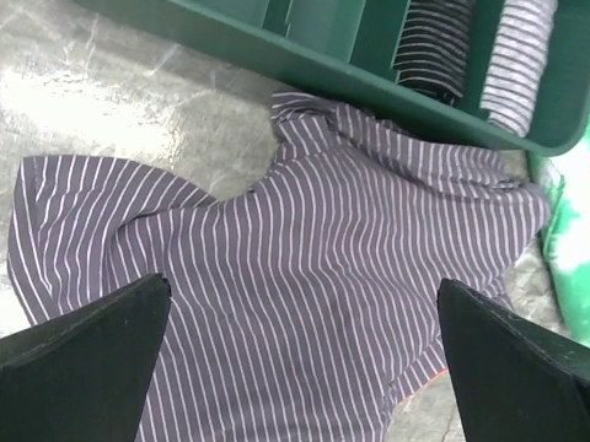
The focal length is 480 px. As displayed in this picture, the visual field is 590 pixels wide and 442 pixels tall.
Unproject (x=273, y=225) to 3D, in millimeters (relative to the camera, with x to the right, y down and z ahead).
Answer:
(-12, 3, 284)

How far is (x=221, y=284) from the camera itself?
29.1 cm

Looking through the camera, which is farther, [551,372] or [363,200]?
[363,200]

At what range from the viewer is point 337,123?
0.957 feet

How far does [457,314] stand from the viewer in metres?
0.13

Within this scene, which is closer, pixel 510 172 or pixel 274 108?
pixel 274 108

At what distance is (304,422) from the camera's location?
0.31 m

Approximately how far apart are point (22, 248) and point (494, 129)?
0.26 meters

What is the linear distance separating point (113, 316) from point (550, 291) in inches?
14.38

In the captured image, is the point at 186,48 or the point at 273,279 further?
the point at 273,279

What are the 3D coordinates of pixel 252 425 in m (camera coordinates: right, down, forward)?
(-0.027, 0.130, 0.304)

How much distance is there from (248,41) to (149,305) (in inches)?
5.58

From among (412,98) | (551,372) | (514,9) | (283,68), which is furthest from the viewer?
(514,9)

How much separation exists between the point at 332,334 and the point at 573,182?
0.21m

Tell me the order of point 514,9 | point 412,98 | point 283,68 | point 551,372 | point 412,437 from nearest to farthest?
point 551,372, point 412,98, point 283,68, point 514,9, point 412,437

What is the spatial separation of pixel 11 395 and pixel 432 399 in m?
0.33

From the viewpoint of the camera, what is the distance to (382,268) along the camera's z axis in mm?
329

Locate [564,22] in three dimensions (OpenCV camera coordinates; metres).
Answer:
(0.171, -0.126, 0.296)

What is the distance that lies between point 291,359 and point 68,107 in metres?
0.20

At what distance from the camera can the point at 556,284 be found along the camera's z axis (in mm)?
360

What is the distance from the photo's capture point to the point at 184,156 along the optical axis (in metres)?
0.29

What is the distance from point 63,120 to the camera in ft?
0.88

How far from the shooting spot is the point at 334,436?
0.30 m
